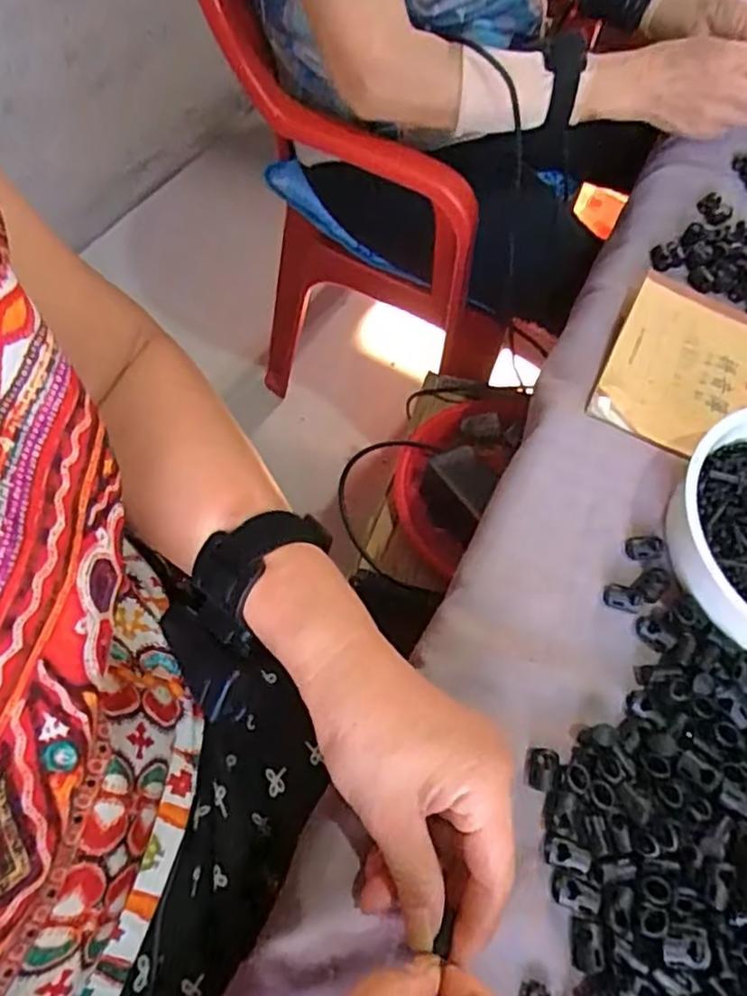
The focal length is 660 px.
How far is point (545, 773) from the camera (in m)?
0.327
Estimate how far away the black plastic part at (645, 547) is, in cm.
39.0
